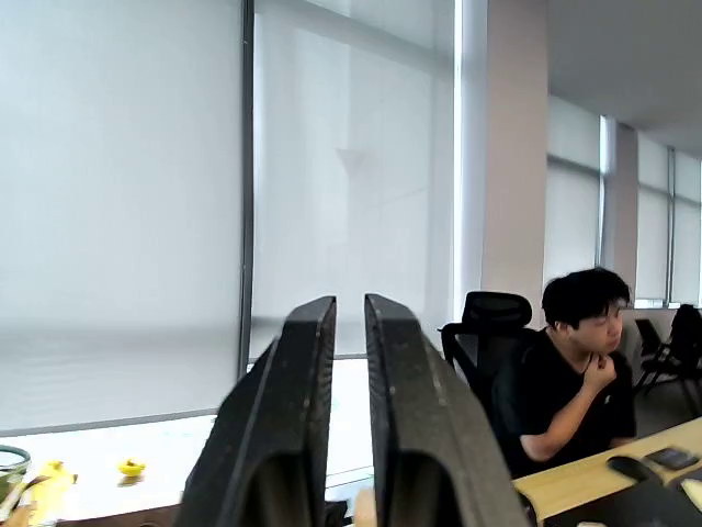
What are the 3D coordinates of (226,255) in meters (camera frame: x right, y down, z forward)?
(-0.493, -0.117, 1.330)

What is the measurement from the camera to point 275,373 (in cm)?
6.4

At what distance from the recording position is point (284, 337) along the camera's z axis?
7.1 cm

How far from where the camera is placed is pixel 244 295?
1361 mm

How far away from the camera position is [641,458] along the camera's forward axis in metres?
0.798

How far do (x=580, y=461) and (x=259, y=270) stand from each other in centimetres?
121.4

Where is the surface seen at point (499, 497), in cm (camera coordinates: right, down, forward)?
(2.2, 3.2, 5.0)

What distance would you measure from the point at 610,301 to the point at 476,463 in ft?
3.863

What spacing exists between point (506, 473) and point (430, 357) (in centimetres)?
2.3

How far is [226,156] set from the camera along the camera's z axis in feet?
4.335

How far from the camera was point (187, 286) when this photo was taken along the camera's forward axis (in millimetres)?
1268

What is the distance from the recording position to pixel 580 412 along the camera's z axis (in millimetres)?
1002

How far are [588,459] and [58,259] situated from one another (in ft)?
5.397

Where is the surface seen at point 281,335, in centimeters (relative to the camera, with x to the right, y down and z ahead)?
(-1.5, 1.1, 7.2)

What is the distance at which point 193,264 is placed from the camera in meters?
1.276

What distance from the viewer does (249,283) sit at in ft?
4.510
